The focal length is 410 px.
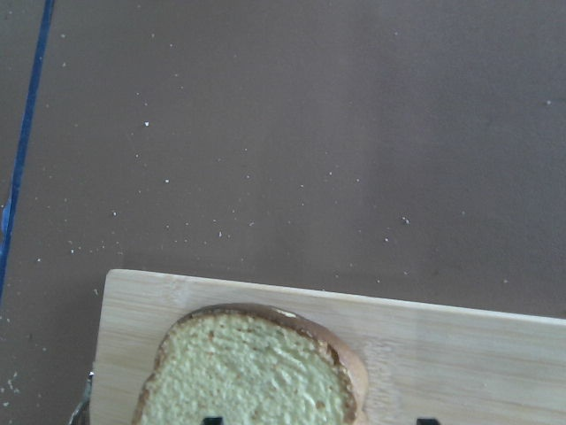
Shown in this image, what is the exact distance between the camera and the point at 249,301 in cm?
22.1

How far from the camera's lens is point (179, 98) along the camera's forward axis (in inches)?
10.52

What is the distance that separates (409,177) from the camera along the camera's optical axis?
8.48 inches

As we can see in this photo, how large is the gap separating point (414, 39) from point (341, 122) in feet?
0.192

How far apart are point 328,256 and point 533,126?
12.0 centimetres

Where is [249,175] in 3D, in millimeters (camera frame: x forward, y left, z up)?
(245, 21, 21)

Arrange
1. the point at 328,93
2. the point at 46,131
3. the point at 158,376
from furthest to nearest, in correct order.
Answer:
the point at 46,131 → the point at 328,93 → the point at 158,376

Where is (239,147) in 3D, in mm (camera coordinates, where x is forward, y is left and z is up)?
(249, 27, 39)

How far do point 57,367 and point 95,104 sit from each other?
0.182 m

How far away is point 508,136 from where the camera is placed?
20.2 centimetres

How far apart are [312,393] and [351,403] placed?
0.060ft

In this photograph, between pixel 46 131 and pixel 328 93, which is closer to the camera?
pixel 328 93

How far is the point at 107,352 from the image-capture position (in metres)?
0.242

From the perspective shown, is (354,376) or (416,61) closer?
(354,376)

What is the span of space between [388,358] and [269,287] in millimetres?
71

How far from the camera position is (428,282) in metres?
0.206

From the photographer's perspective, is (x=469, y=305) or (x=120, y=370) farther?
(x=120, y=370)

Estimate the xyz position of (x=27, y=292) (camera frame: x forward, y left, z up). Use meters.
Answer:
(0.289, 0.181, -0.058)

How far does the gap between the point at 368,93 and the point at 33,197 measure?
0.811ft

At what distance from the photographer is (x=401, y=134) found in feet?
0.719

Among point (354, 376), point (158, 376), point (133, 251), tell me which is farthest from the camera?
point (133, 251)

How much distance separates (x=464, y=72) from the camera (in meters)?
0.212

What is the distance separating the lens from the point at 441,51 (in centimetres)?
21.7
